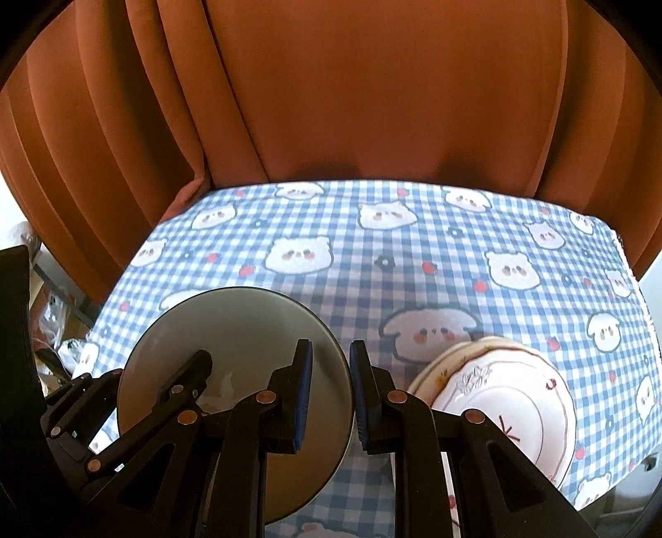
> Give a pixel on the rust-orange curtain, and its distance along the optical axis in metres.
[352, 104], 0.35 m
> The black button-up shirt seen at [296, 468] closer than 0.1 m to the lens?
The camera can't see the black button-up shirt from here.
